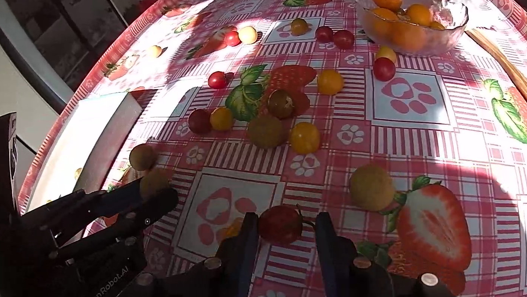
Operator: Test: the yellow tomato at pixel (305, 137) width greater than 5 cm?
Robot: No.
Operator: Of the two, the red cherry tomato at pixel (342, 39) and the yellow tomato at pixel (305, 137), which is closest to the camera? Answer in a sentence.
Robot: Pretty sure it's the yellow tomato.
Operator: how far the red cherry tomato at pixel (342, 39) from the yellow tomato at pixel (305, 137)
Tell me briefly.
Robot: Roughly 12.7 cm in a straight line.
